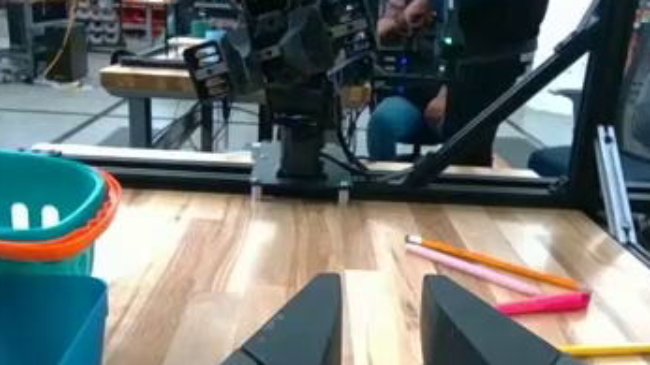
**Question:** What's the camera depth reading for pixel (87,75)? Reply in plain English.
**Answer:** The distance from the camera to pixel (87,75) is 541 centimetres.

**Question:** Work out which of pixel (32,17) and pixel (266,223) is closer to the camera. Reply in plain English.
**Answer:** Of pixel (32,17) and pixel (266,223), the lower depth value goes to pixel (266,223).

**Question:** Straight-line distance, pixel (613,42) to pixel (32,17)? Reply in plain English.
**Answer:** distance from pixel (613,42) to pixel (32,17) is roughly 517 centimetres

**Question:** Along the viewing direction, how far away is pixel (34,124)? Reply in plain English.
**Answer:** The camera sees pixel (34,124) at a depth of 407 centimetres.

